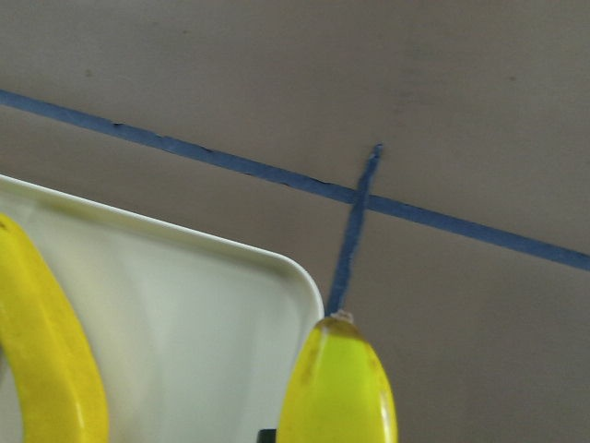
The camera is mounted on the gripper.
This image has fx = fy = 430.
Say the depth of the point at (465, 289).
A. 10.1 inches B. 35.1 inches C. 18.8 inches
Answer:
A. 10.1 inches
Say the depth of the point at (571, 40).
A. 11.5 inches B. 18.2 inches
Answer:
A. 11.5 inches
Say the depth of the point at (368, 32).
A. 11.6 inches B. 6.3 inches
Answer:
A. 11.6 inches
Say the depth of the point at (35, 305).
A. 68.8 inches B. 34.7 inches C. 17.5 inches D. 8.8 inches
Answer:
D. 8.8 inches
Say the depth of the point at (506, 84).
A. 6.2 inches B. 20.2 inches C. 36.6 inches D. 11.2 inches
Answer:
D. 11.2 inches
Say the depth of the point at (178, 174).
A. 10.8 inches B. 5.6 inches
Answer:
A. 10.8 inches
